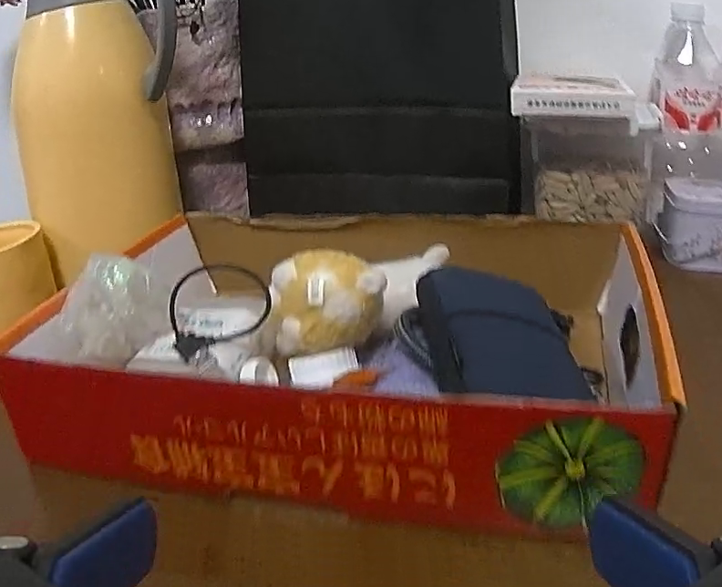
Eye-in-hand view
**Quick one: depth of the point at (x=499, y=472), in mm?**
Estimated at 256 millimetres.

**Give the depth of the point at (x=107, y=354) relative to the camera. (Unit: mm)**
About 354 millimetres.

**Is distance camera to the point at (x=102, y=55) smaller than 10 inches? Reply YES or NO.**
NO

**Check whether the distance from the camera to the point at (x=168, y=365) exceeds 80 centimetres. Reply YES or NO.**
NO

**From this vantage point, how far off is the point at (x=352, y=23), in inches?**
Maybe 22.6 inches.

